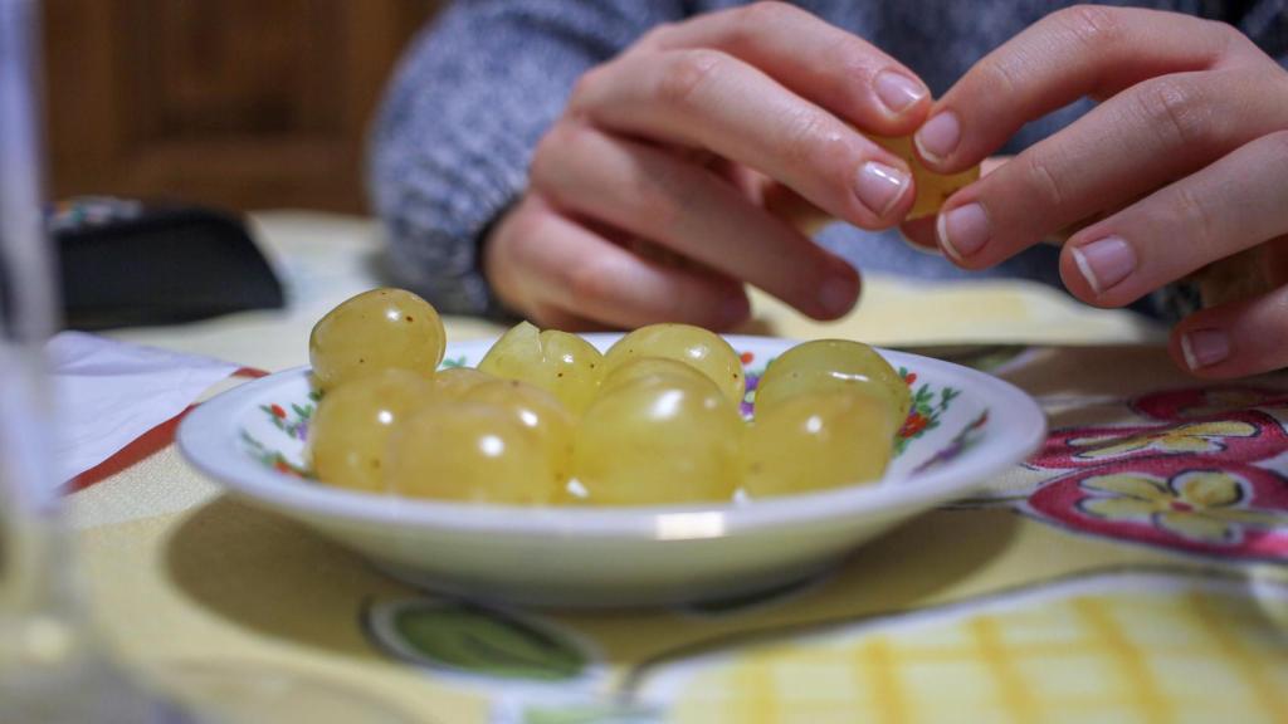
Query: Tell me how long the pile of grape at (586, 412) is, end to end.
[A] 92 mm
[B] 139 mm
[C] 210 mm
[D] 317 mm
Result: [A] 92 mm
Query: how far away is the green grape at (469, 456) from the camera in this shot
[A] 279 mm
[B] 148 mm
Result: [A] 279 mm
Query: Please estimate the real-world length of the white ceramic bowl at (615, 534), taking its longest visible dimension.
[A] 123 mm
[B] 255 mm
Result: [A] 123 mm
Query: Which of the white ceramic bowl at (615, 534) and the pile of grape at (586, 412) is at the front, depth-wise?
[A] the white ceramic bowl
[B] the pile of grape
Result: [A] the white ceramic bowl
